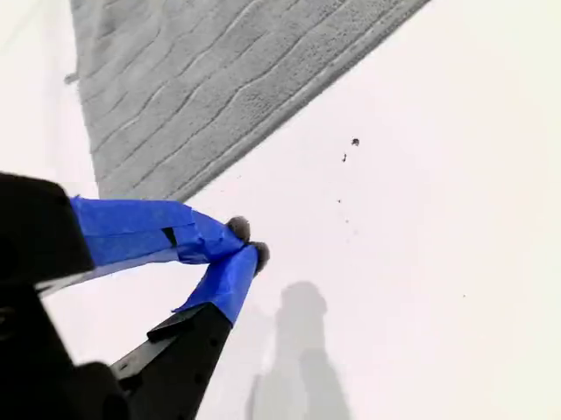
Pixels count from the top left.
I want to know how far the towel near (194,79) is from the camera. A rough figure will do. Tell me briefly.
It's about 0.25 m away.
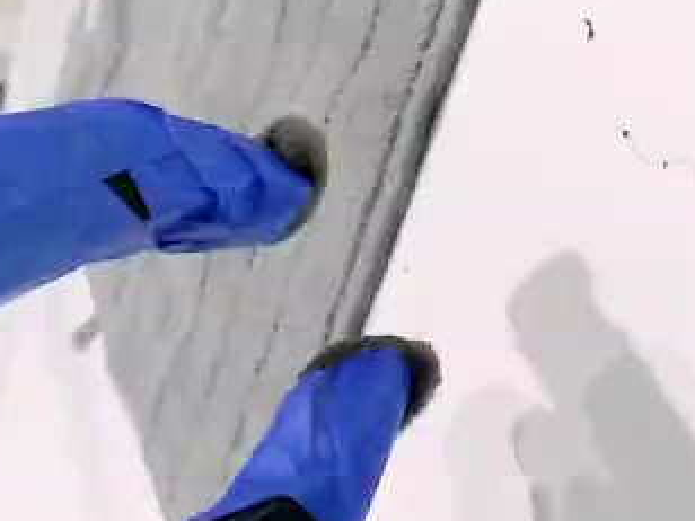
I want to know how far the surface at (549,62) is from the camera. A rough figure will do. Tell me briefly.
It's about 0.16 m away.
